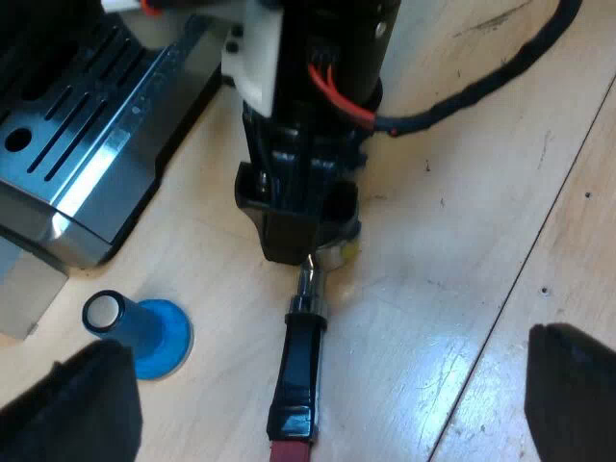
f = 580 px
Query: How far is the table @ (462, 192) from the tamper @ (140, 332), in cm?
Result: 21.8 cm
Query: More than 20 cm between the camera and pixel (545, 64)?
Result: Yes
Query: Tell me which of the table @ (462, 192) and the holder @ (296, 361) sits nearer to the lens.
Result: The holder
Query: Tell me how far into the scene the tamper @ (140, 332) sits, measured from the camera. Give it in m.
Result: 0.329 m
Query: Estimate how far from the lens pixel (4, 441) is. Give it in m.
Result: 0.080 m
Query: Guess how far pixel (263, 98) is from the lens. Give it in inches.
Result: 9.5 in
